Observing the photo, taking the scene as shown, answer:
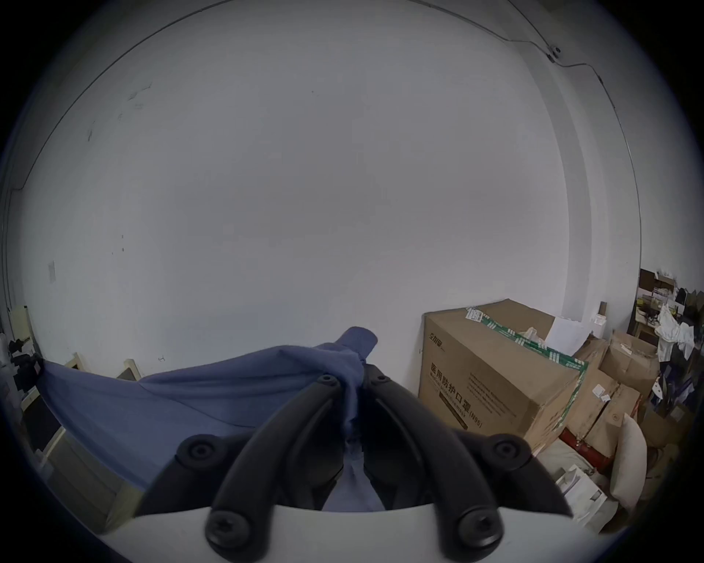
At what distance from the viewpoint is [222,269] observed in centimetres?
66.7

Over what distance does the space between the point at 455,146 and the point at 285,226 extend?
757 mm

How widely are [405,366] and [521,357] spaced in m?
0.529

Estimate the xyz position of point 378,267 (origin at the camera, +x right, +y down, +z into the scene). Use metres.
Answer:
(0.098, -0.054, 0.761)

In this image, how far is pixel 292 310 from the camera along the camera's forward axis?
744 mm

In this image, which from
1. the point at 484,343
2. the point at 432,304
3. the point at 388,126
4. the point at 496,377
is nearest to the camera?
the point at 496,377

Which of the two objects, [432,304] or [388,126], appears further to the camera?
[432,304]

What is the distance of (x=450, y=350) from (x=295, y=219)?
71.2cm

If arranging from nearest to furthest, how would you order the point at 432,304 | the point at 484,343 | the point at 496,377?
the point at 496,377, the point at 484,343, the point at 432,304

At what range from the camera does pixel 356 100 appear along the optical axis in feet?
1.953

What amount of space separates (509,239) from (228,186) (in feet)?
3.956

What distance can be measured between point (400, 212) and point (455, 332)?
47.9cm

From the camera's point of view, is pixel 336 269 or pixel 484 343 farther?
pixel 336 269

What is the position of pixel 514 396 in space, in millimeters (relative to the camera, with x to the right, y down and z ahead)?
(393, 278, 352)

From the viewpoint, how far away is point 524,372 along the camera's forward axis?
38.7cm

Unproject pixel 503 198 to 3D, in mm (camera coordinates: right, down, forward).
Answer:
(701, -384, 747)

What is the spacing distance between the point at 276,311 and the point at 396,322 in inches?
18.64

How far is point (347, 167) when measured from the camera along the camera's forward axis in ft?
2.178

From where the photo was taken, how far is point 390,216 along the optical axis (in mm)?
724

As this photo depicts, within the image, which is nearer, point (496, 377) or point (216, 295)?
point (496, 377)

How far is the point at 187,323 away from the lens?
26.66 inches

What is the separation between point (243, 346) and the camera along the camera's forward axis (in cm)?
73.8

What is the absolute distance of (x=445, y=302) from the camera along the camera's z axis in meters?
0.816
